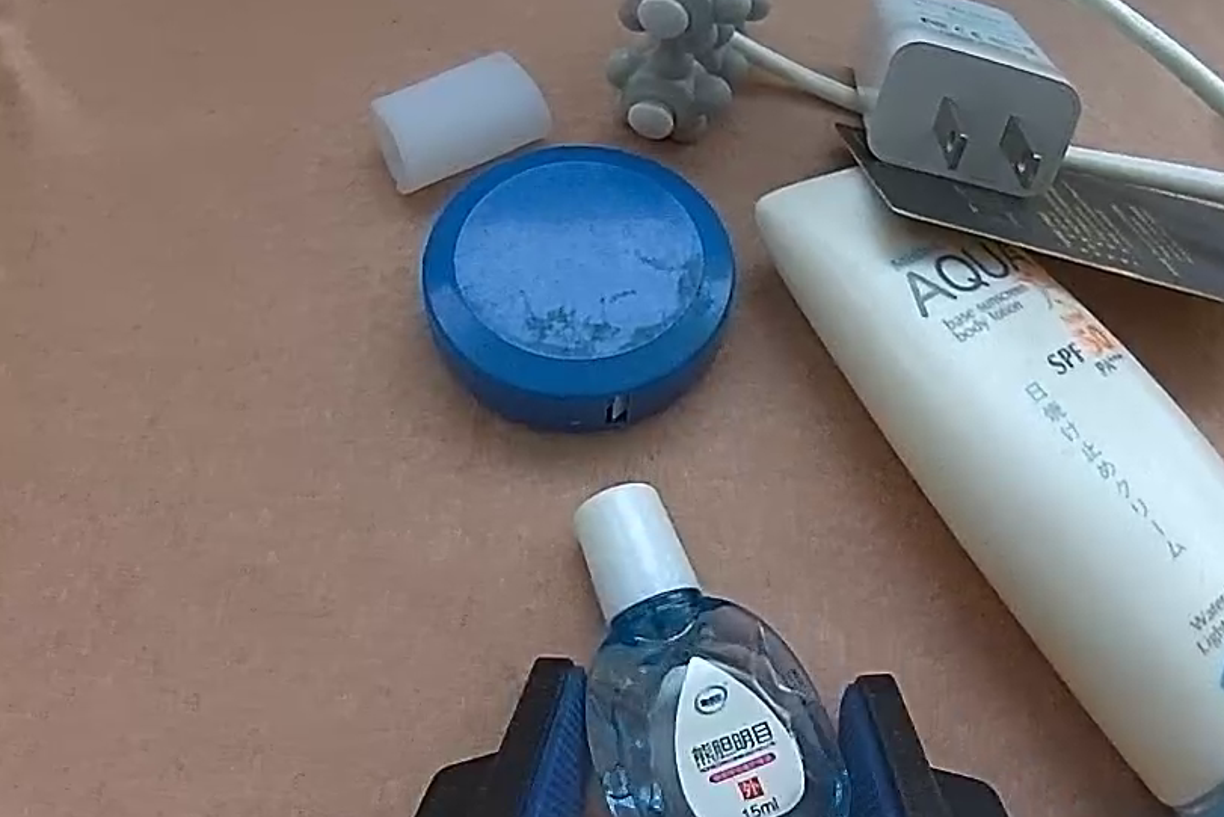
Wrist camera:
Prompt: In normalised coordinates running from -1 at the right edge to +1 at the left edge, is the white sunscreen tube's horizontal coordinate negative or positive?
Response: negative

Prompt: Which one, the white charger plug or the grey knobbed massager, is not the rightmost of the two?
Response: the grey knobbed massager

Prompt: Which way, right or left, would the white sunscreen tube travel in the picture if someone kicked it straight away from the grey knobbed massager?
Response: right

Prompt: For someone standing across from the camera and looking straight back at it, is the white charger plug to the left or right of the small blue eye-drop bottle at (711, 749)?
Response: left

